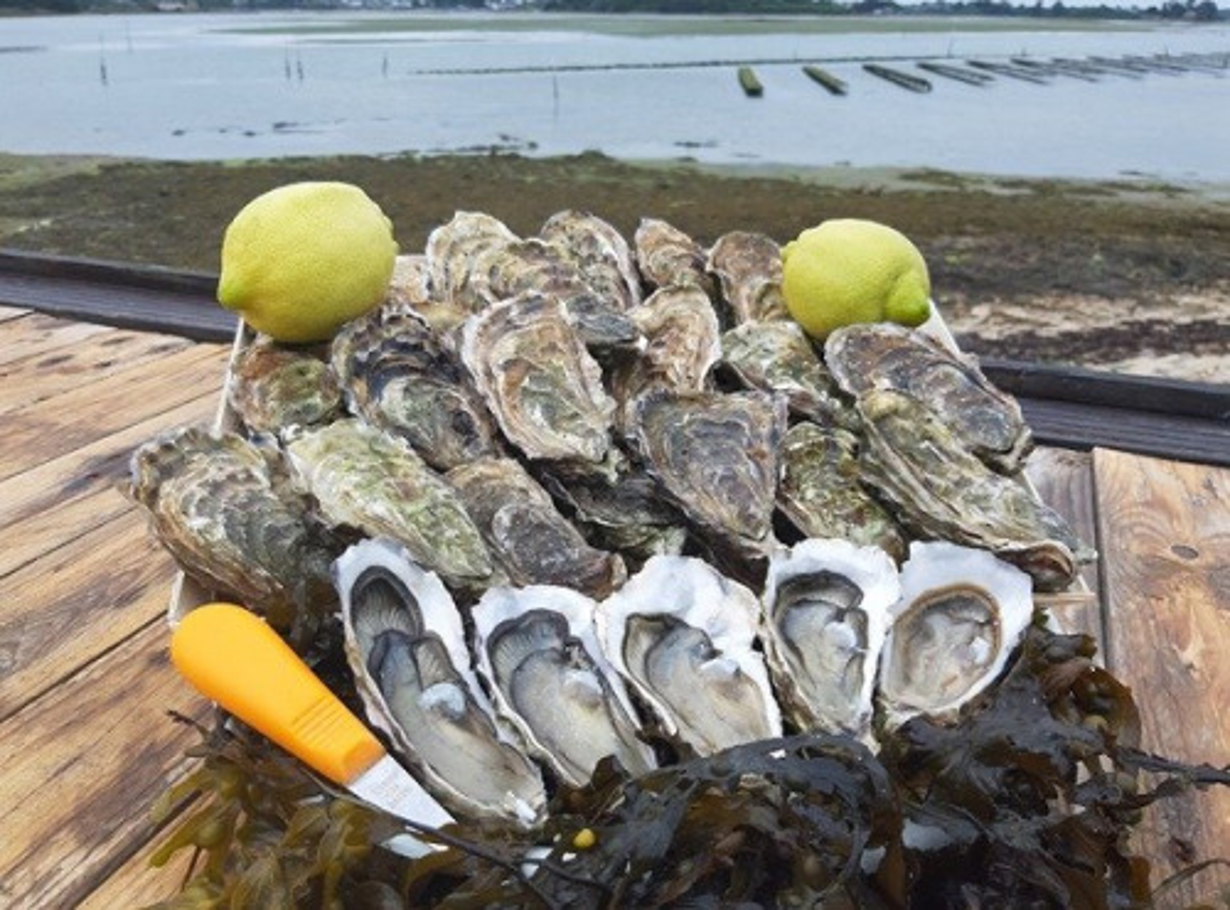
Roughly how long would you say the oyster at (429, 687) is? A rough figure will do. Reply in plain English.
The true length of the oyster at (429, 687), not its pixel size, is 11 centimeters.
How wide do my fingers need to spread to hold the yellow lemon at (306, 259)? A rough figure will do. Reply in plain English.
The width across the yellow lemon at (306, 259) works out to 7 centimeters.
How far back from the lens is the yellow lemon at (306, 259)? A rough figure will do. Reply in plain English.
The distance between the lens and the yellow lemon at (306, 259) is 77 centimeters.
